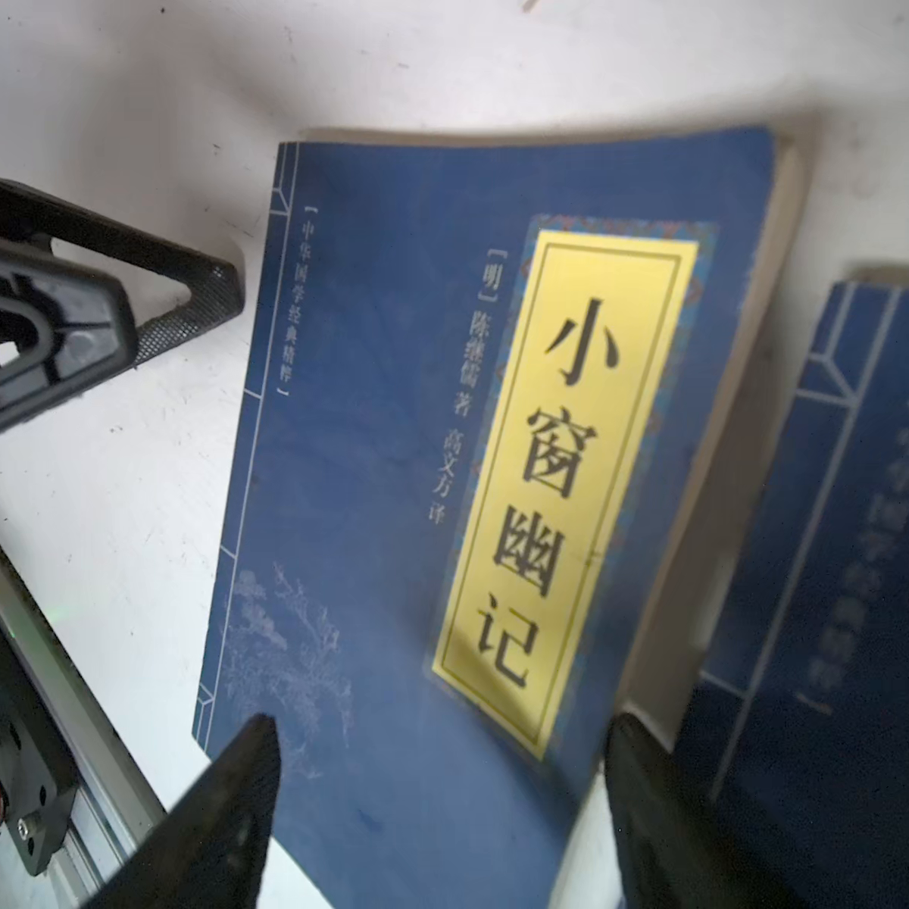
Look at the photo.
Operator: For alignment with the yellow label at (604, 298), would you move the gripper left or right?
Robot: right
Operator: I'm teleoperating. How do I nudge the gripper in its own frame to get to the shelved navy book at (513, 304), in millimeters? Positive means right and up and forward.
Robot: [15, 66, 39]
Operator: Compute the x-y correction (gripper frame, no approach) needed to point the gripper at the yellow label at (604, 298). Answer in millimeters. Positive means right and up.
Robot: [30, 69]
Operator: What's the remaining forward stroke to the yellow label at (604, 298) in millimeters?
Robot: 29
